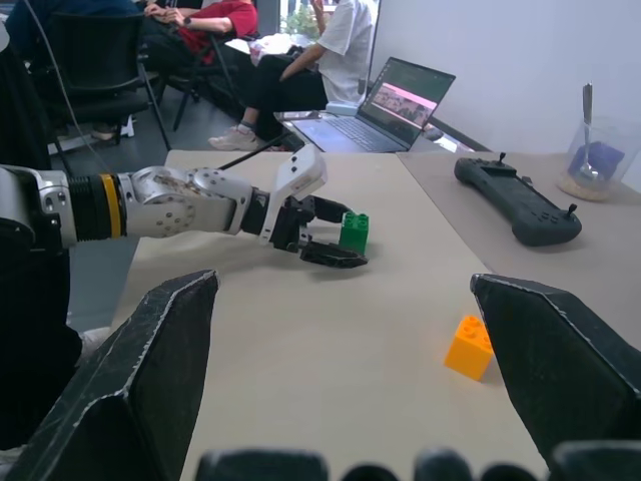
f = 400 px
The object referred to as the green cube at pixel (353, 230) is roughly 4 cm long.
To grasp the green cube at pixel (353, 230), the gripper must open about 3 cm.
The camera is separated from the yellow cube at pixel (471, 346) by 32 cm.
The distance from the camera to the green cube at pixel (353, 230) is 44 cm.
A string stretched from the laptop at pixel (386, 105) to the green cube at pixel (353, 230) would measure 90 cm.
